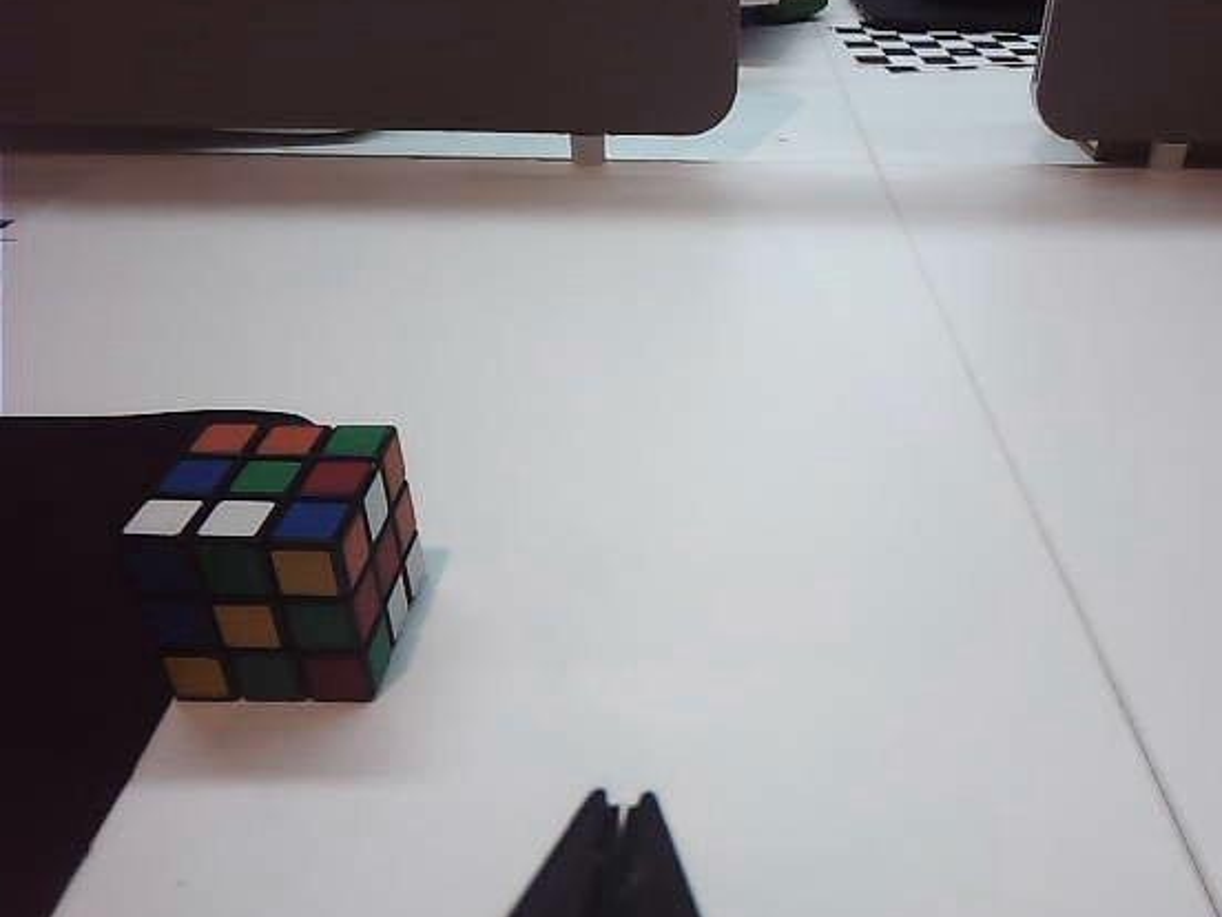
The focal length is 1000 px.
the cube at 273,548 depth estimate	258 millimetres
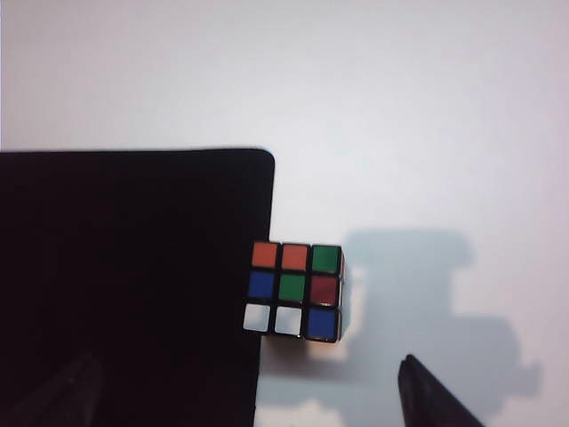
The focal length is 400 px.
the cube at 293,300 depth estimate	243 millimetres
